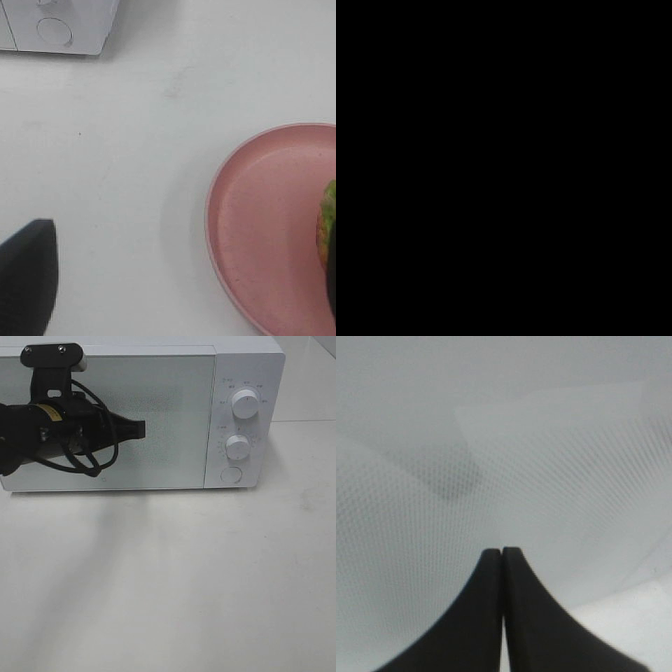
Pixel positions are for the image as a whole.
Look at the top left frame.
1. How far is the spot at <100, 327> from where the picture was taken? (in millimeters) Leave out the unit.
357
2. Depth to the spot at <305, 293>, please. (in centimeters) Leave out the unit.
35.9
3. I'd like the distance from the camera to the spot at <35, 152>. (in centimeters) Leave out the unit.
46.0
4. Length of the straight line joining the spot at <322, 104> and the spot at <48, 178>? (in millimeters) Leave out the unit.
286
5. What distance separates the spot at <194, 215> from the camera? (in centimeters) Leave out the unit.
41.1
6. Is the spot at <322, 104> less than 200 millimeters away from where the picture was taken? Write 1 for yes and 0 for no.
0
